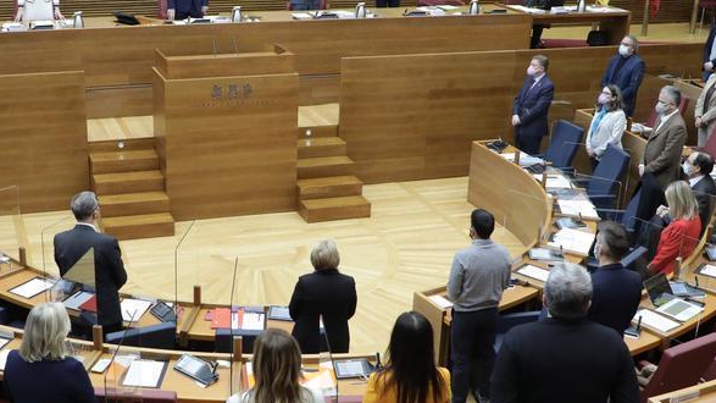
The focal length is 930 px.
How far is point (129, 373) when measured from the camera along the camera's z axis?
5101 mm

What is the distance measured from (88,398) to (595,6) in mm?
9493

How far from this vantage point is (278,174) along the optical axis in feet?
32.6

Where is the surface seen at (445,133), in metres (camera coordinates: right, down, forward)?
(1.02, -0.81, 11.14)

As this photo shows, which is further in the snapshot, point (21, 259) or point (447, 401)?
point (21, 259)

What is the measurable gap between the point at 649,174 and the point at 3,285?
560cm

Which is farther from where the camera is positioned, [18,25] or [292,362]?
[18,25]

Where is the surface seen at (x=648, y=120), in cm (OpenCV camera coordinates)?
(345, -99, 1151)

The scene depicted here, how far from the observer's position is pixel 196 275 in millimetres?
8357

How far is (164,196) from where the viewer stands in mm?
9438

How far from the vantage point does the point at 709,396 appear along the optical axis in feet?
16.9

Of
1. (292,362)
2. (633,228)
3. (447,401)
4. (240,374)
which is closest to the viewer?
(292,362)

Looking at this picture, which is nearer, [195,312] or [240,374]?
[240,374]

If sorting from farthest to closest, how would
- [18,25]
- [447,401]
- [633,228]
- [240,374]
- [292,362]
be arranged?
[18,25], [633,228], [240,374], [447,401], [292,362]

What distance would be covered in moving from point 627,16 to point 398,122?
3.36m

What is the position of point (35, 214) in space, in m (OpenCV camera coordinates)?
(-3.45, 0.14, 9.65)

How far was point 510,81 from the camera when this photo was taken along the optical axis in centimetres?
1125

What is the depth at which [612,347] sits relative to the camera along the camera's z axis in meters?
3.50

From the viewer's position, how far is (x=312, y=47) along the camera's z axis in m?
10.9

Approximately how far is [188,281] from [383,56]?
3.88m

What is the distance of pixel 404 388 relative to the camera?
402 cm

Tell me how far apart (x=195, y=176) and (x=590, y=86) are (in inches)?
200

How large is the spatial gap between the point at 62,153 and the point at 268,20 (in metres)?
2.86
